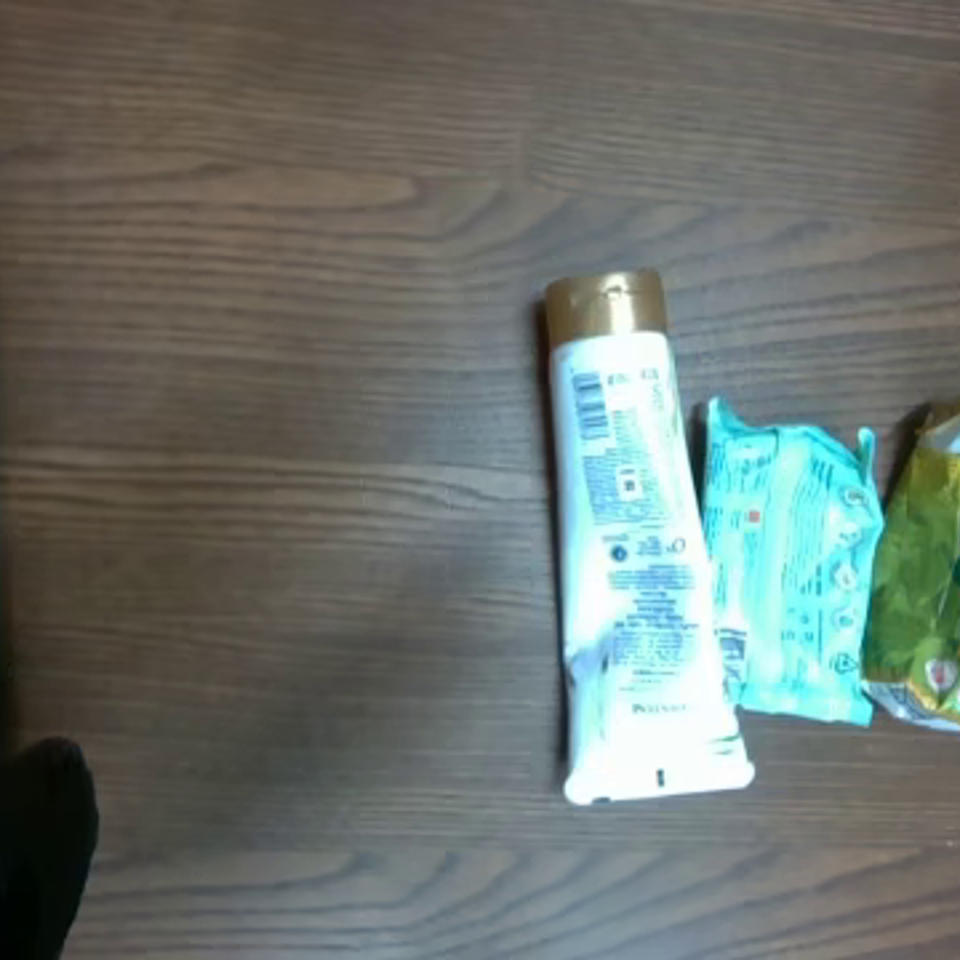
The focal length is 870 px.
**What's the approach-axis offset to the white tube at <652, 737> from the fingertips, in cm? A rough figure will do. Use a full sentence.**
Projected onto the approach axis, the distance from the fingertips to the white tube at <652, 737> comes to 19 cm.

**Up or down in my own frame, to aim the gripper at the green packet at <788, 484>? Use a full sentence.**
For pointing at the green packet at <788, 484>, the required vertical shift in the end effector's frame is down.

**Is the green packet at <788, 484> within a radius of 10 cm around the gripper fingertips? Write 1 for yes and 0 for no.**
0

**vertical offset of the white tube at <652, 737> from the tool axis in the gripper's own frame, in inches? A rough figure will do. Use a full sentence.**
The gripper's vertical error to the white tube at <652, 737>, expressed in its own frame, is 7 in down.

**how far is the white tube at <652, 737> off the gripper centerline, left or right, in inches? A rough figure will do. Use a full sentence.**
For the fingers to line up with the white tube at <652, 737>, the hand should shift 2 in right.

